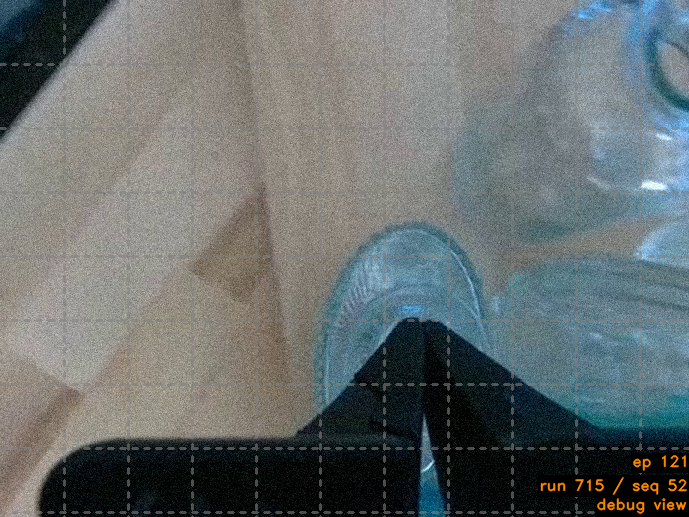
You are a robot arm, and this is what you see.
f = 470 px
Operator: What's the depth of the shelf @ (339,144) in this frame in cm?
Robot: 19.2 centimeters from the camera.
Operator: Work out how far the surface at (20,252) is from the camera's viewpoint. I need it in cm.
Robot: Depth: 21.9 centimeters.
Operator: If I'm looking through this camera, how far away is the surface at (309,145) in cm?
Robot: Roughly 19.1 centimeters.
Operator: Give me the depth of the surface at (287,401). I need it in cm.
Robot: Close to 22.1 centimeters.
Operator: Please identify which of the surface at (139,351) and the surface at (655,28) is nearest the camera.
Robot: Should be the surface at (655,28).
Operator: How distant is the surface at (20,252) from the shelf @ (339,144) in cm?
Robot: That's roughly 15.3 centimeters.
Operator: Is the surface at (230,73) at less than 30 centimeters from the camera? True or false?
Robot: True.
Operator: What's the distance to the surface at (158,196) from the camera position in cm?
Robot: 22.6 centimeters from the camera.
